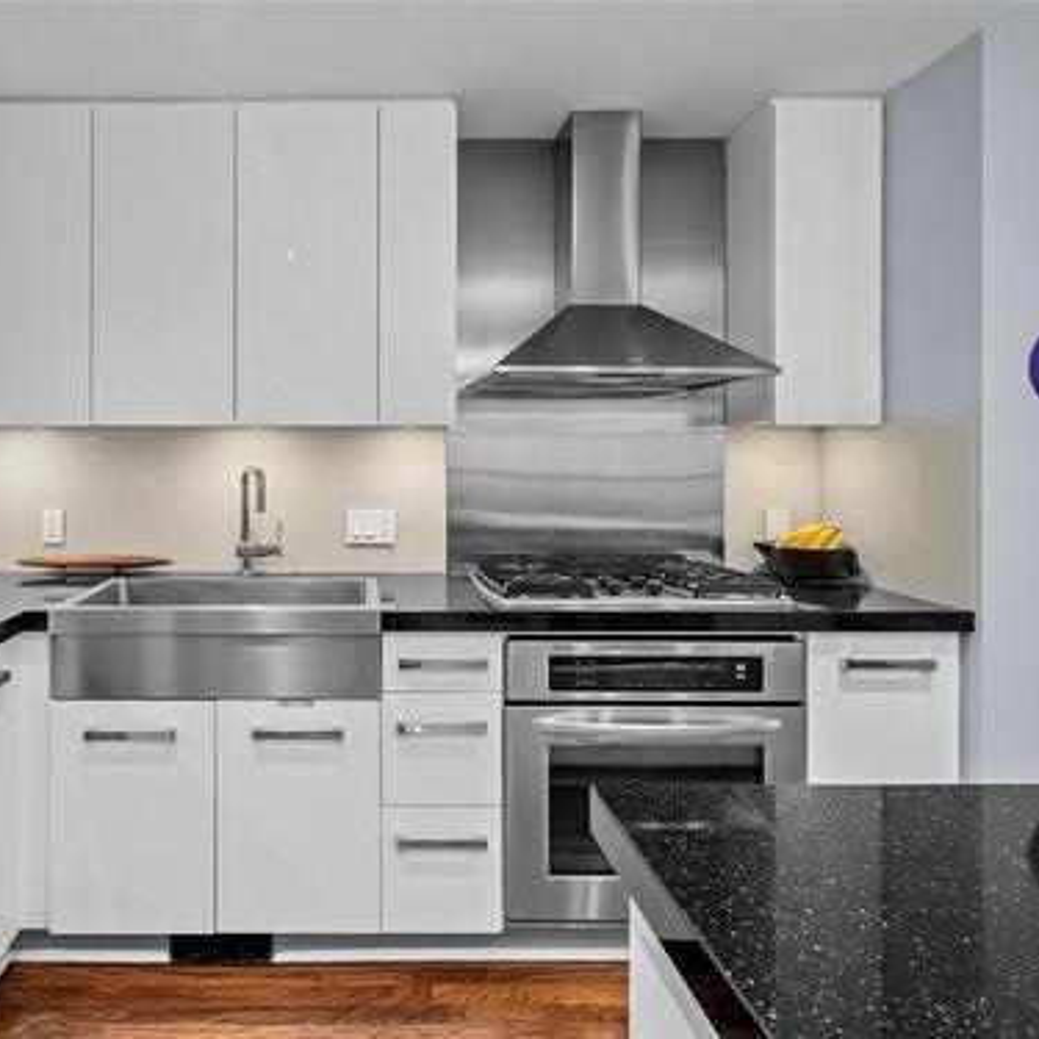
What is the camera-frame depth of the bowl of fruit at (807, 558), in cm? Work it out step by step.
Edges: (758, 554), (858, 554)
Physical span across the line of sight ≈ 27.7 cm
Apparent span = 858 - 758 = 100 px
Focal length ≈ 1180 px
Depth = focal length * physical span / apparent span = 1180 * 27.7 / 100 = 326.9 cm
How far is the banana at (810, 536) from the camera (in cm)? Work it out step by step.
Edges: (776, 541), (844, 541)
Physical span across the line of sight ≈ 19.4 cm
Apparent span = 844 - 776 = 68 px
Depth = focal length * physical span / apparent span = 1180 * 19.4 / 68 = 336.6 cm
